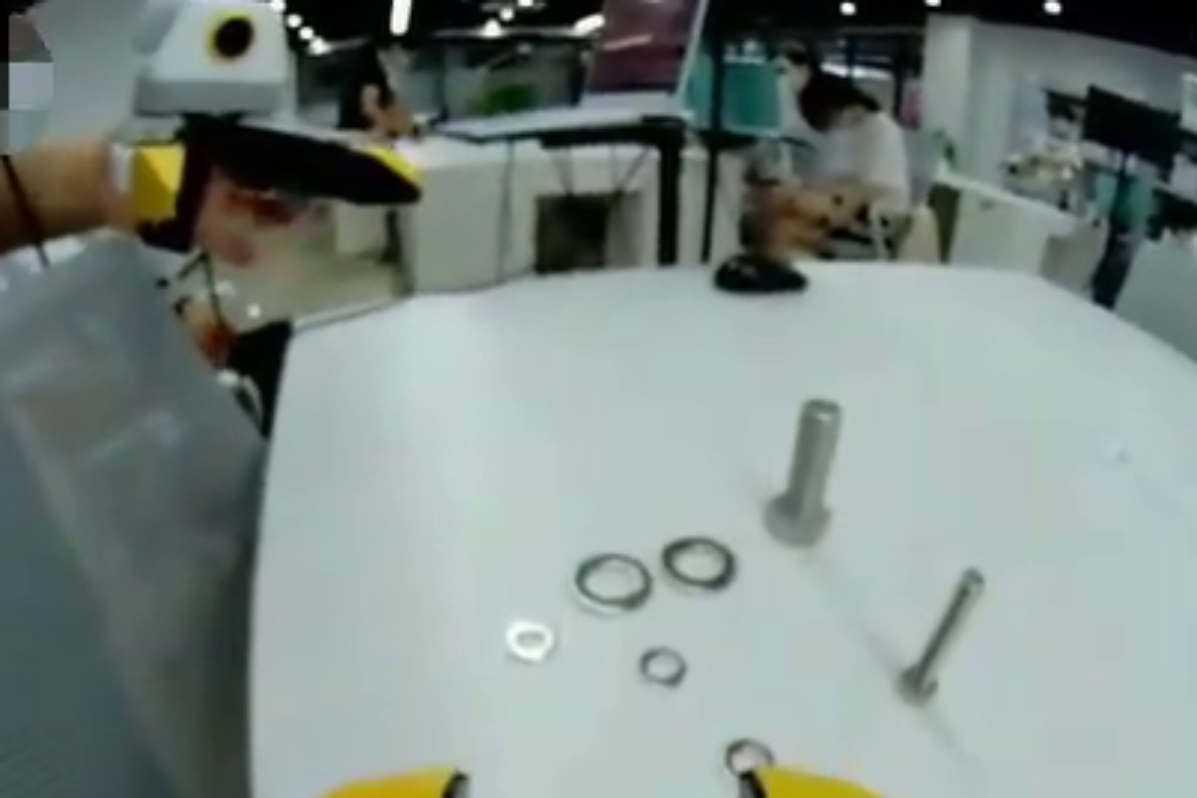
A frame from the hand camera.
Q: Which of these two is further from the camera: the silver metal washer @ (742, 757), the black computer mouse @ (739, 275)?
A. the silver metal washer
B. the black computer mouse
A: B
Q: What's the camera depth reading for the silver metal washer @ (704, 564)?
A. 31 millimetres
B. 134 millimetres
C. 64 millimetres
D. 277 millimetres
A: D
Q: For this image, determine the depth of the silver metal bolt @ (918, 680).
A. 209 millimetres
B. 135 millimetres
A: A
